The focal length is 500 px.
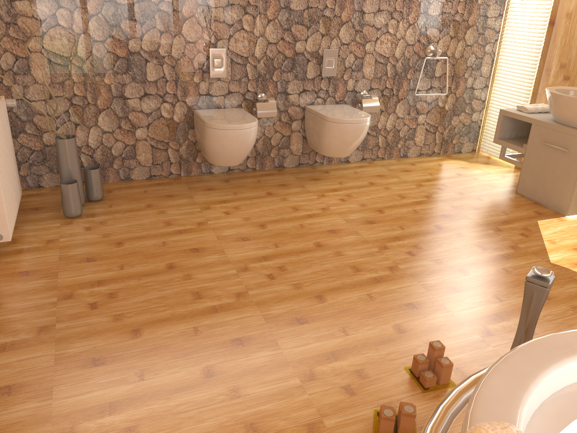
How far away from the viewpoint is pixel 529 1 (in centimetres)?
409

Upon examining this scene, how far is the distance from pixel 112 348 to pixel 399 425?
43.9 inches

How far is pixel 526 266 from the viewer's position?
8.91 ft

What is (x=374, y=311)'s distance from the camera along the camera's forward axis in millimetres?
2265

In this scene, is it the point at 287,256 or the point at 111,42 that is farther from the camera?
the point at 111,42

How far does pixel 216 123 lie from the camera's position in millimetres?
3250

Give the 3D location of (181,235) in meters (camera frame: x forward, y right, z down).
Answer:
(2.89, -0.62, 0.11)

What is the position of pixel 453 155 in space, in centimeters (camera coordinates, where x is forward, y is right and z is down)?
(465, 154, -56)

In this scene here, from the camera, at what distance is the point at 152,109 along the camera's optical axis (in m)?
3.51

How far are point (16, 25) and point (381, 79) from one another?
8.64 feet

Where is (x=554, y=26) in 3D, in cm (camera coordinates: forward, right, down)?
(388, 206, -148)

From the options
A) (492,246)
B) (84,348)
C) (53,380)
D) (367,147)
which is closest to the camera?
(53,380)

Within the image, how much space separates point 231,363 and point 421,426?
71cm

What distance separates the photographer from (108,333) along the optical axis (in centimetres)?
204

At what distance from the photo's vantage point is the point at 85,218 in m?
3.04

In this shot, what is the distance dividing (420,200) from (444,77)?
1.37m

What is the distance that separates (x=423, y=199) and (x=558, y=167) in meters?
0.92

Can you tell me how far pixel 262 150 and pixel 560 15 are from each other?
2.50 m

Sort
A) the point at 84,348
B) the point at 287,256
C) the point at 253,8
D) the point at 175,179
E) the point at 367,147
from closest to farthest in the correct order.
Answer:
the point at 84,348
the point at 287,256
the point at 253,8
the point at 175,179
the point at 367,147

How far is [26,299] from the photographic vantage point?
87.8 inches

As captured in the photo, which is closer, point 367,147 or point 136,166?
point 136,166

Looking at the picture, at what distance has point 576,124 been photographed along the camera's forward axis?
10.8ft

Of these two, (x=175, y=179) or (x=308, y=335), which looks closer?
(x=308, y=335)
